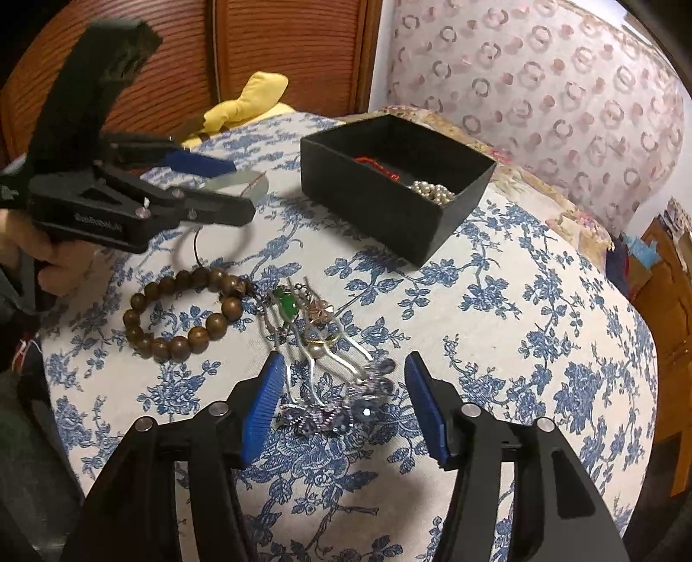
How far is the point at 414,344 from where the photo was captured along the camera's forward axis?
0.15m

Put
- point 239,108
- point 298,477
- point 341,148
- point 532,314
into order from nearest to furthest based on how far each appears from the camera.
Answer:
point 298,477 < point 532,314 < point 341,148 < point 239,108

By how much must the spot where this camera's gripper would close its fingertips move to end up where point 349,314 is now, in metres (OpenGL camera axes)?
(0.002, 0.023, -0.034)

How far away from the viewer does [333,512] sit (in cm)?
9.7

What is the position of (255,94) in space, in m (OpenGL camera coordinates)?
(-0.213, 0.472, -0.484)

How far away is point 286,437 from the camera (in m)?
0.12

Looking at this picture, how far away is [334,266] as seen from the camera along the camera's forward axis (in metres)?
0.18

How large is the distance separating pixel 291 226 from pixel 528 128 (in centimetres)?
201.5

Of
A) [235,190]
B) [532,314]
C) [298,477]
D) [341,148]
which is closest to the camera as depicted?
[298,477]

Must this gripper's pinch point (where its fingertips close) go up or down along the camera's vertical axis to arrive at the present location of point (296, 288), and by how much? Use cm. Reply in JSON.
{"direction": "up", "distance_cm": 3.9}

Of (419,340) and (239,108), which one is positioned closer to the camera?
(419,340)

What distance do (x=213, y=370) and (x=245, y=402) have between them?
80 millimetres

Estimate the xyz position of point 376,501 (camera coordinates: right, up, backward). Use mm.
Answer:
(16, -104, -102)

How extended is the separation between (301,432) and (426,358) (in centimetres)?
8.2

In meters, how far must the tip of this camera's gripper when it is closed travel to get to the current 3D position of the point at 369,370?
0.02

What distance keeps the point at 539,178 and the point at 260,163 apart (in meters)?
2.05

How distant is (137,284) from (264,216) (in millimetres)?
122

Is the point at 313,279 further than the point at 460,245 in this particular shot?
No

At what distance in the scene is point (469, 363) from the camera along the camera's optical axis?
147 millimetres

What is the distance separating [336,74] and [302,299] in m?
1.24

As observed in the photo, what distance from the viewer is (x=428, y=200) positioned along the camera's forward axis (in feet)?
0.47

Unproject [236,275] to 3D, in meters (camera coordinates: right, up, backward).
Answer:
(-0.075, 0.012, -0.176)

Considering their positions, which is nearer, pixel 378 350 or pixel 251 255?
pixel 378 350

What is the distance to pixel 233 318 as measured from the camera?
151mm

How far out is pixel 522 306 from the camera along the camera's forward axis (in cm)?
17.5

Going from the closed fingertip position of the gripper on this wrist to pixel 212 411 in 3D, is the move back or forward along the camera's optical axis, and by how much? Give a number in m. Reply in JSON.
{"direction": "back", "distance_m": 0.065}

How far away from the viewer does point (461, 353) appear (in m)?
0.15
